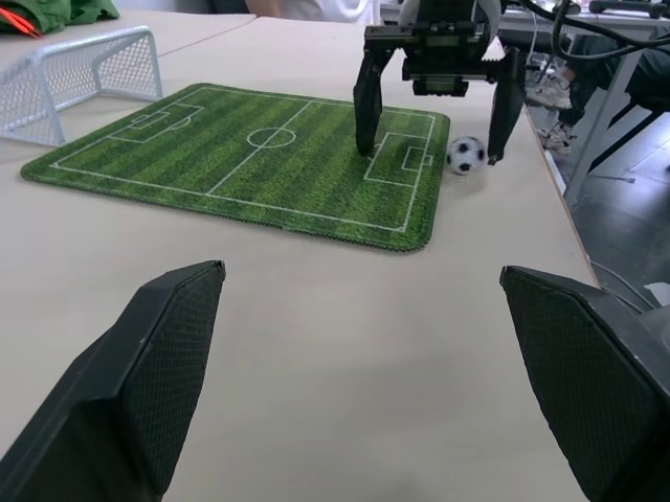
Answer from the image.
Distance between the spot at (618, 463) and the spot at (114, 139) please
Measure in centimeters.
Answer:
approximately 30.3 centimetres
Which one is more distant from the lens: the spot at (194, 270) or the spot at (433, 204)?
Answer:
the spot at (433, 204)
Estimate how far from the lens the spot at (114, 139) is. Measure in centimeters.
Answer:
approximately 27.2 centimetres
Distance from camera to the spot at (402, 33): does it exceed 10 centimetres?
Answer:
yes
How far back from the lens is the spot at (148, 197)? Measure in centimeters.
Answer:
approximately 22.1 centimetres
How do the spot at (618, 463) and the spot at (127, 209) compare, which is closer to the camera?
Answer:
the spot at (618, 463)
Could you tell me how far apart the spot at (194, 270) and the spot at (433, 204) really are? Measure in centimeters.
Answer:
approximately 15.8 centimetres
